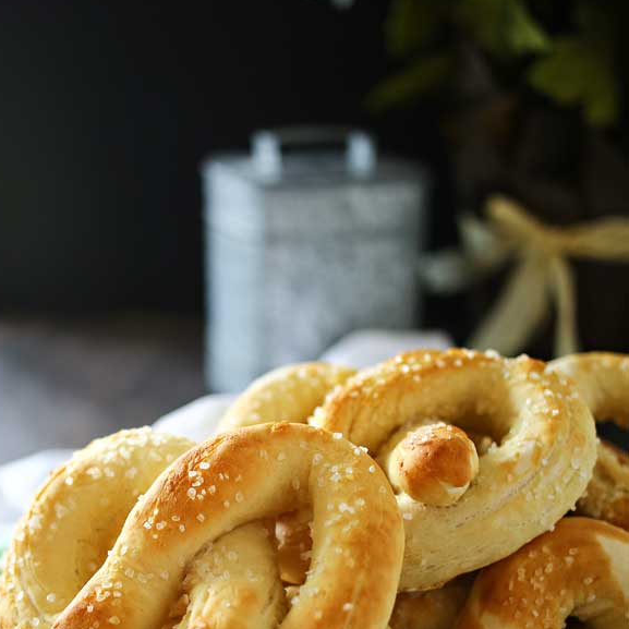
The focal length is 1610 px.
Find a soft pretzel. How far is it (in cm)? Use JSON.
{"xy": [205, 518], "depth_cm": 48.6}
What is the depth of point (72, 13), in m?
0.880
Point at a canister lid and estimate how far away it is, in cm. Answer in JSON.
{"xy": [309, 183], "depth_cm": 78.6}
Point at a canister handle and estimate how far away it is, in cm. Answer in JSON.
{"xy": [307, 138], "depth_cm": 80.3}
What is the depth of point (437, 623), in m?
0.517
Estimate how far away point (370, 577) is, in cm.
47.6
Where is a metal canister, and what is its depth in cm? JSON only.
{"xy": [305, 248], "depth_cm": 79.7}
